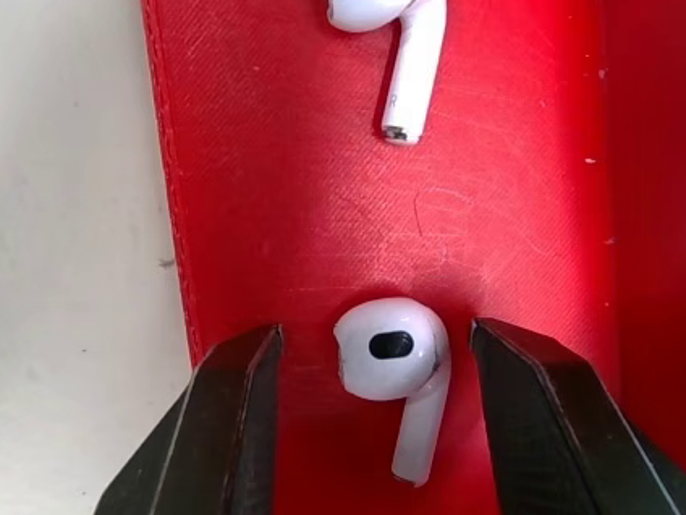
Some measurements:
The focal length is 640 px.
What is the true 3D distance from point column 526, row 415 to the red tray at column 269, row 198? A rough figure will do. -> 5 centimeters.
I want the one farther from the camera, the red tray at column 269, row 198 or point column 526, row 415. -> The red tray at column 269, row 198.
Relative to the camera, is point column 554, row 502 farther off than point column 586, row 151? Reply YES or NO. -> NO.
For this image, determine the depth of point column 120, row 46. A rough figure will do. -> 11 centimeters.
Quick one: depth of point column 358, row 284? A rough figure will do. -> 11 centimeters.
